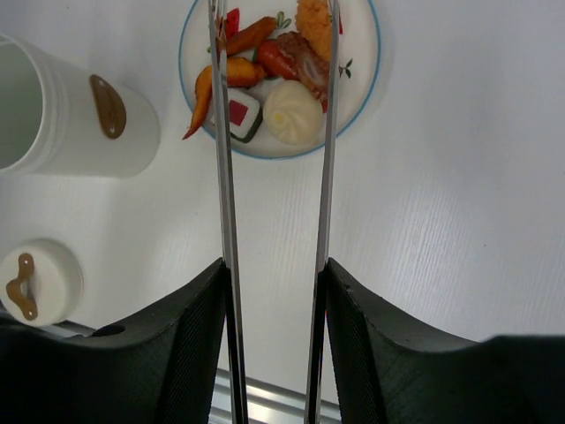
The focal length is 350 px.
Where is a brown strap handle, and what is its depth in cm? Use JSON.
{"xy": [26, 304], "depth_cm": 41.0}
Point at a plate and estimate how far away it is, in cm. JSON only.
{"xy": [359, 40], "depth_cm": 33.5}
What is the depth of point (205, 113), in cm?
35.3
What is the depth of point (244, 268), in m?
0.388
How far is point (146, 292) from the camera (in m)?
0.414
